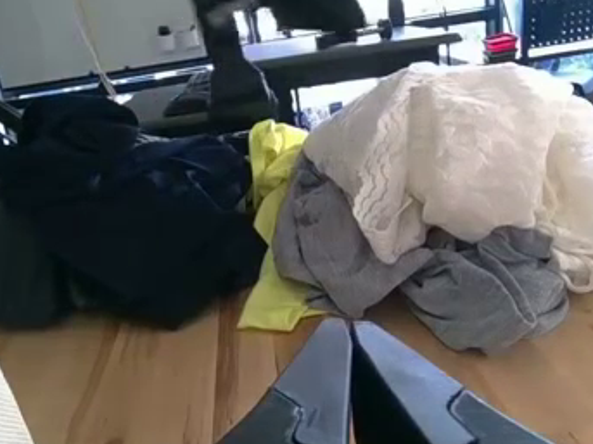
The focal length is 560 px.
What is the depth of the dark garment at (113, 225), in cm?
53.7
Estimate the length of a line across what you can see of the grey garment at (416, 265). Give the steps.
Real span ≈ 24.7 cm
Opposite edges: (278, 222), (565, 313)
Apparent span = √((565 − 278)² + (313 − 222)²) = 301 px
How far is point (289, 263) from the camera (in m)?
0.499
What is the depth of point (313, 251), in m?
0.490
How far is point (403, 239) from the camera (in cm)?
44.1
